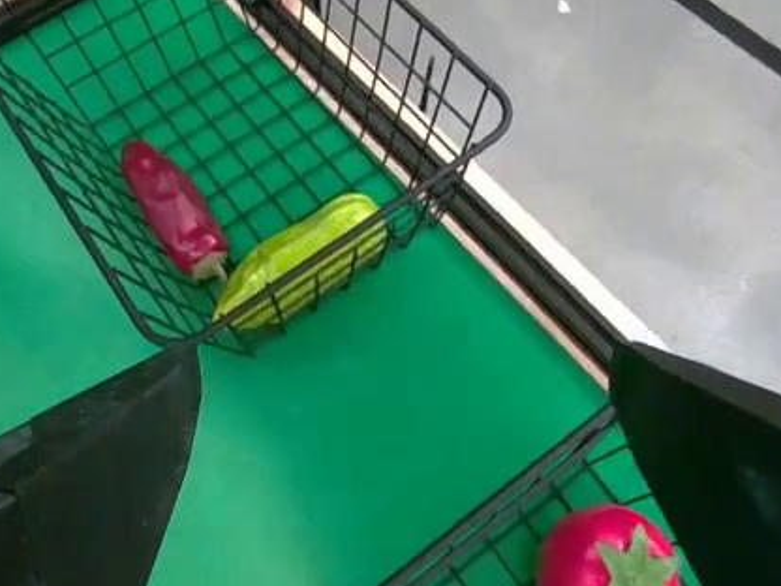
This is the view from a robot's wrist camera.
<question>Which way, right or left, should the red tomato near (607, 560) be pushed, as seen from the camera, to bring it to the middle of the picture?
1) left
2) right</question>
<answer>1) left</answer>
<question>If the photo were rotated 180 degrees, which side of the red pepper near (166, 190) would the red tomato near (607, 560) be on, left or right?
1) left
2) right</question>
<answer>1) left</answer>
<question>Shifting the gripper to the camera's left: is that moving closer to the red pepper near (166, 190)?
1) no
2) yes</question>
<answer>2) yes</answer>
